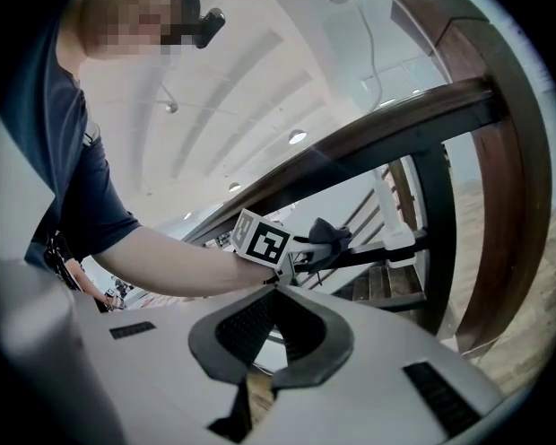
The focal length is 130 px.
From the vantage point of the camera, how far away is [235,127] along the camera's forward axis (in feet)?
11.800

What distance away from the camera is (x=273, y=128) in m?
4.235

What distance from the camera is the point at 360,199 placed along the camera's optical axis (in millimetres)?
1468

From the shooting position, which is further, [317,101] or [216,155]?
[216,155]

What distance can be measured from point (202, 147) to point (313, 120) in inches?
159.84

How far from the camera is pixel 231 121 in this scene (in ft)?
10.697

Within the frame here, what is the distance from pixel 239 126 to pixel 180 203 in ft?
11.059

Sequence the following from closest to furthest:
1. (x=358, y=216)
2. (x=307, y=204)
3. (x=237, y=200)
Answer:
1. (x=237, y=200)
2. (x=358, y=216)
3. (x=307, y=204)

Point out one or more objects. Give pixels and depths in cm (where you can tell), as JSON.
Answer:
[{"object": "cloth", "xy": [331, 233], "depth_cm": 27.4}, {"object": "handrail", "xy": [398, 118]}]

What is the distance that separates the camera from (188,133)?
2922mm

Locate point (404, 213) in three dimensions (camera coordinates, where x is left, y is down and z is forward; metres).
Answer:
(-1.401, -0.094, 1.168)

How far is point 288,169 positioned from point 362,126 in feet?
0.465

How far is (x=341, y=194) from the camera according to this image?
5.147ft

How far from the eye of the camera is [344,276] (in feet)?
6.477

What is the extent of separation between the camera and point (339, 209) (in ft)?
5.412

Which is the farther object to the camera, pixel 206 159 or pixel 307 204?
pixel 206 159

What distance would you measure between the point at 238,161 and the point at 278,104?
2866 mm

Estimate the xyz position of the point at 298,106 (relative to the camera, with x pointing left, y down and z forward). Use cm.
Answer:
(-62.0, -365.6, 347.2)
